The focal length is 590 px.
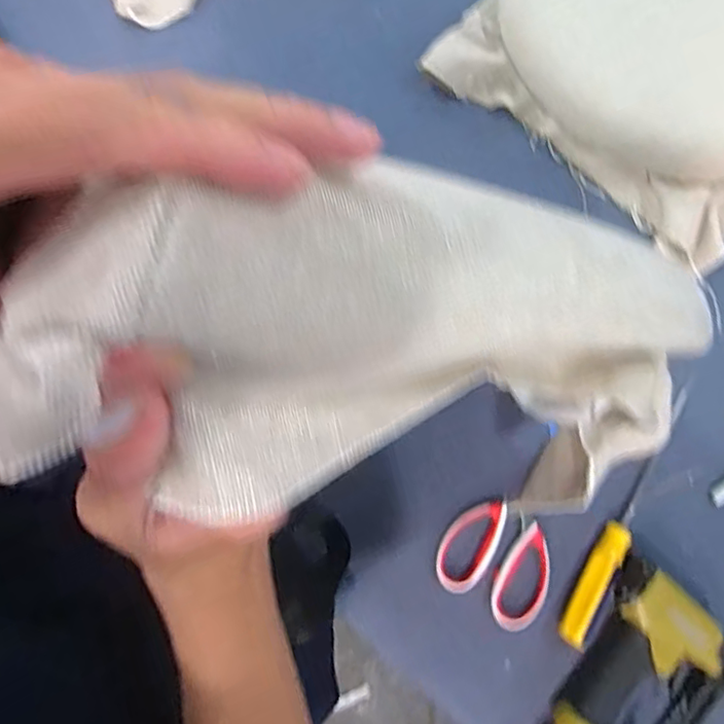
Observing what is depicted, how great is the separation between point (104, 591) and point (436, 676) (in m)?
0.372

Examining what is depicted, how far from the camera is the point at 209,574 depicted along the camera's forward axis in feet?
0.811

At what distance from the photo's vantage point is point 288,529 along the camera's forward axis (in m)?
0.573

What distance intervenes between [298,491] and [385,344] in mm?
53

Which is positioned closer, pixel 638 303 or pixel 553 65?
pixel 638 303

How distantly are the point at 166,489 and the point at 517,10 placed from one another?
27.07 inches

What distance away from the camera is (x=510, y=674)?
615 mm

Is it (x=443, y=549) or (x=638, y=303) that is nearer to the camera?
(x=638, y=303)

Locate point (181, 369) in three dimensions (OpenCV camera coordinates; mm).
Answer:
(-42, 0, 142)

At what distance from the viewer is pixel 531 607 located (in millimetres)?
613

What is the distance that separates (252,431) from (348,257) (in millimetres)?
58

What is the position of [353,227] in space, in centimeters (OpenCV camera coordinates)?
(-0.2, -3.5, 14.6)

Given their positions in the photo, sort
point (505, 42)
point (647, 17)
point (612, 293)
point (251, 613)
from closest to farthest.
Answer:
point (612, 293) < point (251, 613) < point (647, 17) < point (505, 42)

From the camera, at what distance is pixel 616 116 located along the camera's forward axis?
614 mm

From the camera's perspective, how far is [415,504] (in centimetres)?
65.2

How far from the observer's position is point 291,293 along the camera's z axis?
0.139 meters

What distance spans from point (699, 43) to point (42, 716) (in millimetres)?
749

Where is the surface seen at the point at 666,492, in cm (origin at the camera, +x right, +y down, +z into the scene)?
(31.7, 12.9, 62.3)

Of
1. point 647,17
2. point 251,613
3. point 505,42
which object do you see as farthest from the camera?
point 505,42

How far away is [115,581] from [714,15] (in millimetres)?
750

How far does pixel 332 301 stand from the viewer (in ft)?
0.479

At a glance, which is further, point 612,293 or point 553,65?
point 553,65

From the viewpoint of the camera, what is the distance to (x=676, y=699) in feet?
1.961
